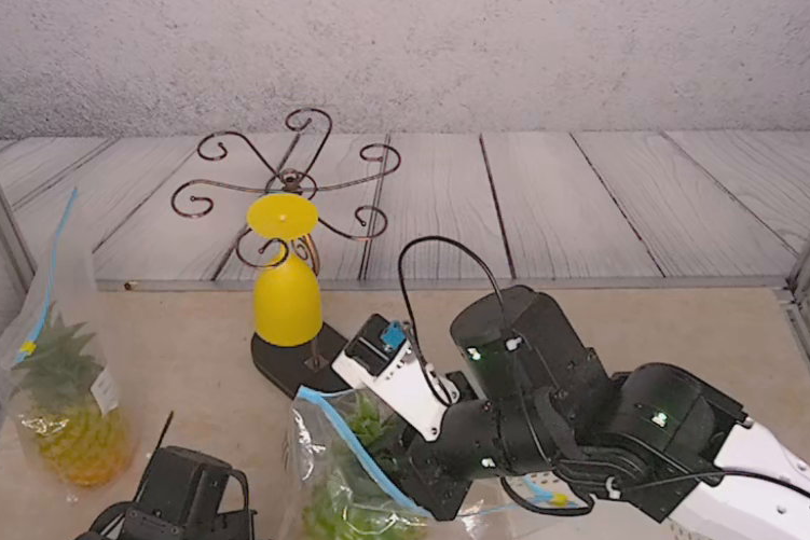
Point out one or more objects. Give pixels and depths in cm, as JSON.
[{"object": "copper wire glass stand", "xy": [294, 357], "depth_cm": 111.8}, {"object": "yellow plastic wine glass", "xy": [287, 292], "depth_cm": 89.7}]
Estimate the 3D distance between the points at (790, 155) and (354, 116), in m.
0.597
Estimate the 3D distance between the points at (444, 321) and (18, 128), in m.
0.636
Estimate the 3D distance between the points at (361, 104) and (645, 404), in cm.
68.9
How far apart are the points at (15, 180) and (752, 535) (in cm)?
103.5
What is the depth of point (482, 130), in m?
1.080
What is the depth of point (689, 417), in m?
0.473
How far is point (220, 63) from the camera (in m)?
1.006
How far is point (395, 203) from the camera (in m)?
1.165
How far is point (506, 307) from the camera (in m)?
0.510
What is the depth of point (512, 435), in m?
0.539
